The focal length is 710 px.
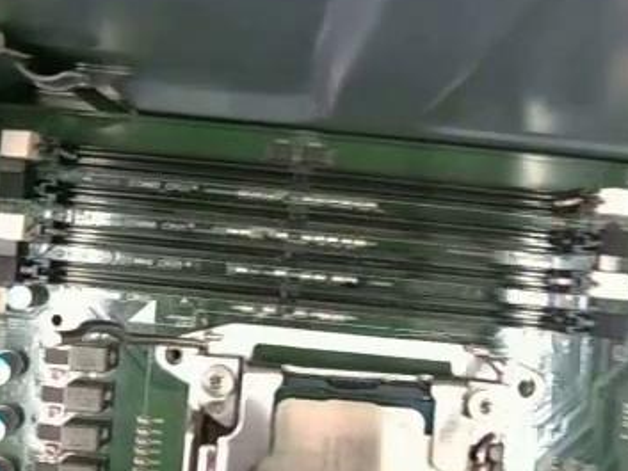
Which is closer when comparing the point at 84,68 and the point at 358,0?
the point at 358,0

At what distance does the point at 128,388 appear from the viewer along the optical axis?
0.183 metres

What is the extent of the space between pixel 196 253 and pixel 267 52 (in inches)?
2.47

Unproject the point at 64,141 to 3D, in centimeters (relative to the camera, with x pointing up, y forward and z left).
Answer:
(2.5, 18.1, 6.5)

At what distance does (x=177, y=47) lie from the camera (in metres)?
0.145

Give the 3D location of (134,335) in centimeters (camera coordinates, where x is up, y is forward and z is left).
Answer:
(-2.6, 18.4, 4.8)

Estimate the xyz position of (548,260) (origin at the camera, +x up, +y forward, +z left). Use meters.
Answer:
(-0.007, 0.190, -0.061)

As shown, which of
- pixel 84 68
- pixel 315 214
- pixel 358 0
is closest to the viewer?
pixel 358 0

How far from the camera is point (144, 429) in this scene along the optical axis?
182 mm

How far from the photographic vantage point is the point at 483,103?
0.523 ft

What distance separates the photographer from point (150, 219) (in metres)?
0.184

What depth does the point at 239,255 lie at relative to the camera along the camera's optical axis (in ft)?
0.610

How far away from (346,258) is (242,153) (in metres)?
0.039

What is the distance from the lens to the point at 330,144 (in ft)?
0.619

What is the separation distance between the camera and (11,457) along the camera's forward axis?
0.179 meters

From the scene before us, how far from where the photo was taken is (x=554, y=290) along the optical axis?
0.189 m

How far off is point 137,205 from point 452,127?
0.083 m

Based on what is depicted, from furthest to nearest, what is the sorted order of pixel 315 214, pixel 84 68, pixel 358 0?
1. pixel 315 214
2. pixel 84 68
3. pixel 358 0

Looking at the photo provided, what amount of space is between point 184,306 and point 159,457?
41 mm

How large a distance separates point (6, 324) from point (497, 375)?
130 mm

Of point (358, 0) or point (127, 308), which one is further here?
point (127, 308)

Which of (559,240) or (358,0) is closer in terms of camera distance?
(358,0)

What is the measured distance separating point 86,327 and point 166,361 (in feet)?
0.076
